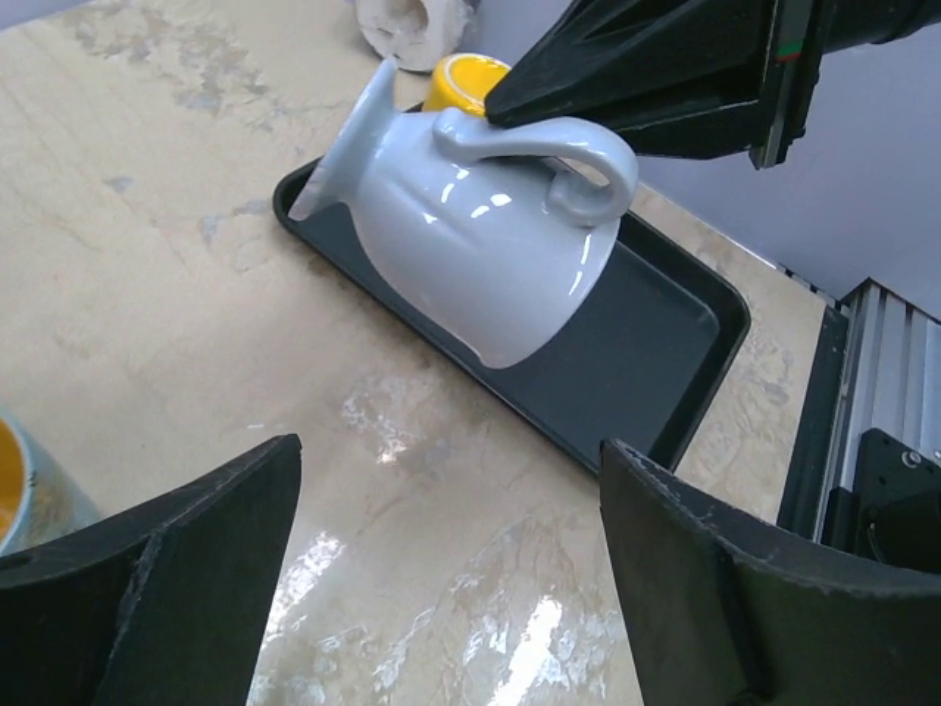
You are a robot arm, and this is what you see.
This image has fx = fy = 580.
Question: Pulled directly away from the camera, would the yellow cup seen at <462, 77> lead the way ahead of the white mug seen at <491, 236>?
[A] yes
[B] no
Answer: A

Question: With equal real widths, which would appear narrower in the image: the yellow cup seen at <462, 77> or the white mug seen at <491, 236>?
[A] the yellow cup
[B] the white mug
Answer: A

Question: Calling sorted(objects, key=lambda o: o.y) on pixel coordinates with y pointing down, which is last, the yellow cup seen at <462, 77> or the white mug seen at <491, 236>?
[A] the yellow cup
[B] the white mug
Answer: B

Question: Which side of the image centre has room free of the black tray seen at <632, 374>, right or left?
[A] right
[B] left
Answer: B

